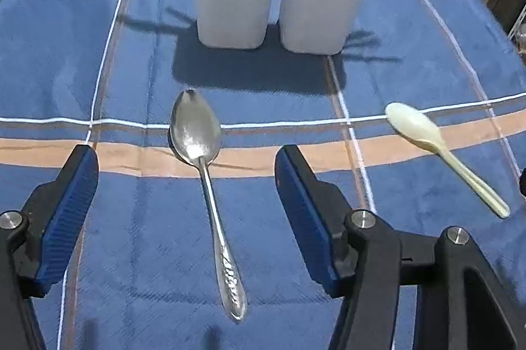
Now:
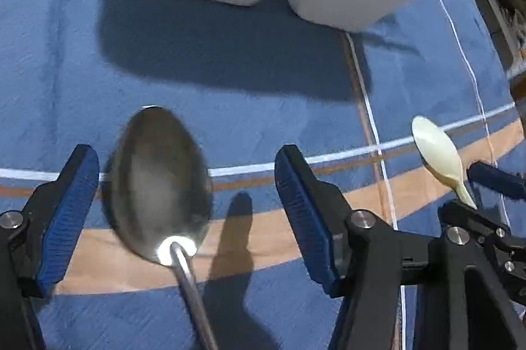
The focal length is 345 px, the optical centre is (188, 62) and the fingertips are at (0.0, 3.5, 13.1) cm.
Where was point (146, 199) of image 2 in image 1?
[186, 131]
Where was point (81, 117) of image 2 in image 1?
[162, 103]
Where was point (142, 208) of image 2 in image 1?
[186, 138]
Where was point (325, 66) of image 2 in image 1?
[306, 76]
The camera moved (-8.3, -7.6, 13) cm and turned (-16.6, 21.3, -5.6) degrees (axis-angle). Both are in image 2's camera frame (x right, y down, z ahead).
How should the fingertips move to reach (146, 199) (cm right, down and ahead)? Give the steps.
Same point in image 1: (186, 131)
Lens distortion: small
Corrected for the turn = (186, 131) rotated by (16.6, -21.3, 5.6) degrees = (49, 23)
Parallax in y = 23 − 199 = -176 px
Pixels from centre = 23 − 62 = -39 px
Depth = (focal length × move down − pixels from centre × move ahead) ÷ parallax = (345 × (-7.6) − (-39) × 13) ÷ (-176) = (-2622 − (-507)) ÷ (-176) = -2115 ÷ (-176) = 12.0 cm
Right of the camera ≈ -1.5 cm
Down from the camera ≈ 5.1 cm
Offset = (right, down, depth) − fingertips = (-1.5, 5.1, 12.0) − (0.0, 3.5, 13.1) = (-1.5, 1.6, -1.1) cm
Is that point where the fingertips would close? maybe
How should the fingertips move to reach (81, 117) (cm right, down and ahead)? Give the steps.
Same point in image 1: (162, 103)
Lens distortion: small
Corrected for the turn = (162, 103) rotated by (16.6, -21.3, 5.6) degrees = (22, -10)
Parallax in y = -10 − 117 = -127 px
Pixels from centre = -10 − 62 = -72 px
Depth = (focal length × move down − pixels from centre × move ahead) ÷ parallax = (345 × (-7.6) − (-72) × 13) ÷ (-127) = (-2622 − (-936)) ÷ (-127) = -1686 ÷ (-127) = 13.3 cm
Right of the camera = (x − centre x) × depth ÷ focal length = (81 − 188) × 13.3 ÷ 345 = -4.1 cm
Down from the camera = (y − centre y) × depth ÷ focal length = (117 − 62) × 13.3 ÷ 345 = 2.1 cm
Offset = (right, down, depth) − fingertips = (-4.1, 2.1, 13.3) − (0.0, 3.5, 13.1) = (-4.1, -1.4, 0.2) cm
Is that point where the fingertips would close? maybe
